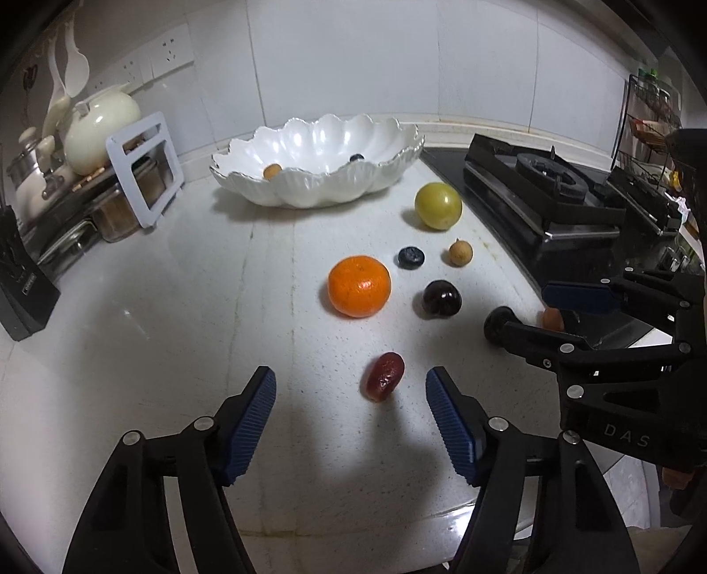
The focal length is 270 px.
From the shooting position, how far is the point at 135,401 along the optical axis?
155 mm

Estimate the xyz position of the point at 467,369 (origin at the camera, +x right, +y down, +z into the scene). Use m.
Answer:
(0.077, 0.046, 0.163)

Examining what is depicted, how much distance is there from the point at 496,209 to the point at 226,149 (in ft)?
1.536

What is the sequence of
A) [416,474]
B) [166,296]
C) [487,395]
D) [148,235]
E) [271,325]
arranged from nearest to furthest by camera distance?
[416,474] → [487,395] → [271,325] → [166,296] → [148,235]

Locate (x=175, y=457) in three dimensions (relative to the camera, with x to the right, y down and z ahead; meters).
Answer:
(-0.049, 0.044, 0.055)

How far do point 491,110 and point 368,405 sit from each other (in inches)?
24.26

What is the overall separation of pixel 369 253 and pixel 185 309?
17.8 centimetres

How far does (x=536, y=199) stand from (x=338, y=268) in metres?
0.236

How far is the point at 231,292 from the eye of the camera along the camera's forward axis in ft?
0.737

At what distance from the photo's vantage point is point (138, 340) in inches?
7.68

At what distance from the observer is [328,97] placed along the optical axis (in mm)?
392

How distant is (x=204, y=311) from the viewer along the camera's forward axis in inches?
8.33

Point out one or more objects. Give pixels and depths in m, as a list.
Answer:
- counter (132, 309): 0.222 m
- red fruit (384, 375): 0.151 m

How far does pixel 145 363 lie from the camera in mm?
178

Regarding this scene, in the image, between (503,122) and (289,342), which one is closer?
(289,342)

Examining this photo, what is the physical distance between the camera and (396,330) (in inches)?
7.39

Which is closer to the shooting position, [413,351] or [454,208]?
[413,351]

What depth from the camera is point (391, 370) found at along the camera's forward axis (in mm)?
153
